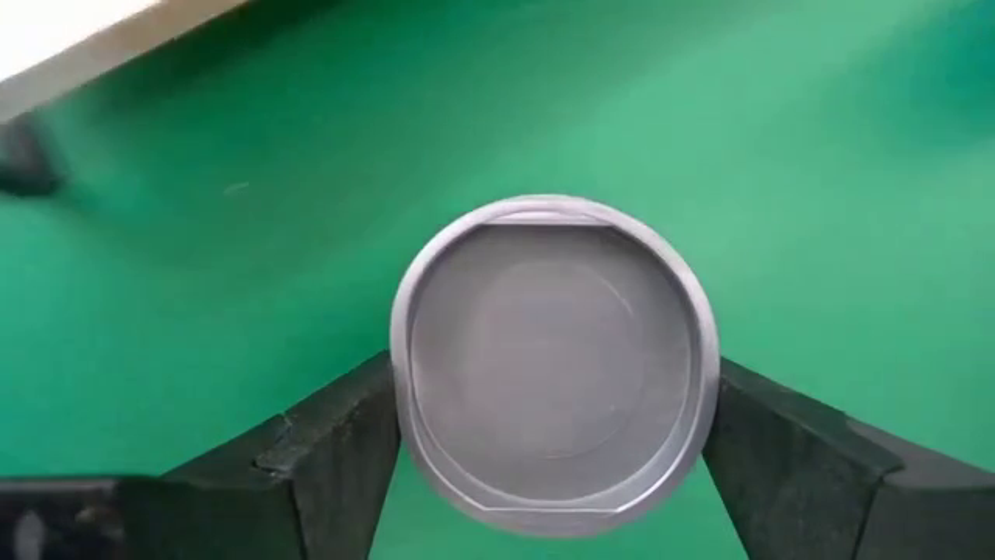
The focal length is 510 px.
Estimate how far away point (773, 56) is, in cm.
17.9
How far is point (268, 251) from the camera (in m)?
0.158
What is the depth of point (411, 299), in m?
0.094
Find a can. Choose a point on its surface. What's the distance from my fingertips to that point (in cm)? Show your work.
Where the fingertips would meet: pixel (548, 372), depth ~ 11.0 cm
Can: pixel (544, 358), depth ~ 10.0 cm
Ahead = object depth - fingertip depth = 10.0 - 11.0 = -1.0 cm
Right of the fingertips ~ -0.2 cm
Down from the fingertips ~ -0.4 cm
Straight-line distance = sqrt(ahead**2 + right**2 + down**2) = sqrt((-1.0)**2 + (-0.2)**2 + (-0.4)**2) = 1.1 cm
